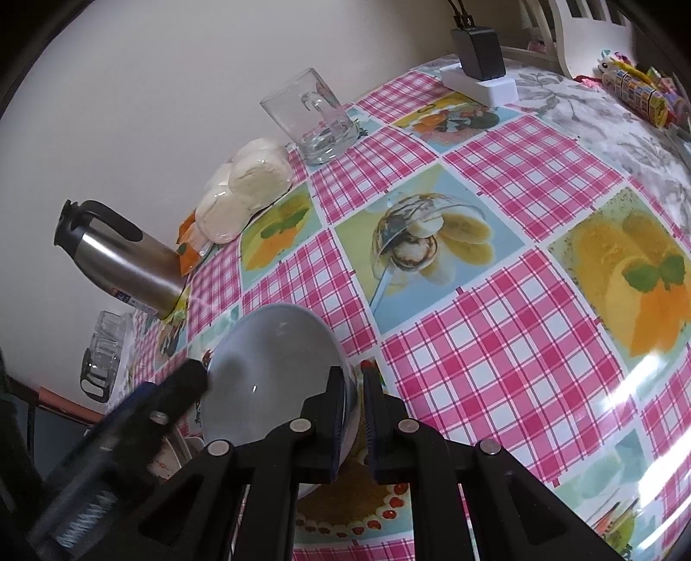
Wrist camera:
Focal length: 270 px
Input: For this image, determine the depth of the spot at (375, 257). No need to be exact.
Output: 20 cm
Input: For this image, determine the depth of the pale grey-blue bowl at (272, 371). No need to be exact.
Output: 16 cm
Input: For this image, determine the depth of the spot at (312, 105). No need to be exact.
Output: 24 cm
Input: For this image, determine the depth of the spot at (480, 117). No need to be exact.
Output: 20 cm
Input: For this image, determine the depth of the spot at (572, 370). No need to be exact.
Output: 10 cm
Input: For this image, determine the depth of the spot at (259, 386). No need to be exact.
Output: 16 cm
